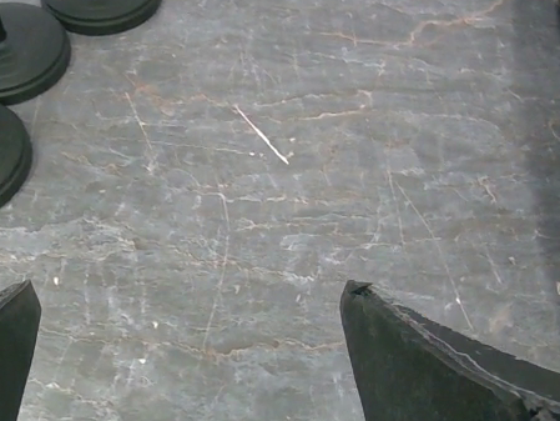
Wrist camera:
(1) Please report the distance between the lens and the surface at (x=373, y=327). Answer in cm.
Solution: 13.0cm
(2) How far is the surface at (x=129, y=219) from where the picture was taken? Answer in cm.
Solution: 36.6cm
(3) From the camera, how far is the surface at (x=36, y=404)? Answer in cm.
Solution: 29.1cm
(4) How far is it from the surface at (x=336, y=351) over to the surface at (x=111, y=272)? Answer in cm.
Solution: 15.1cm
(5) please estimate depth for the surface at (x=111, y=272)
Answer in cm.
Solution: 34.2cm
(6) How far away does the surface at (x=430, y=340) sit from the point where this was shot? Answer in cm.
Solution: 10.6cm
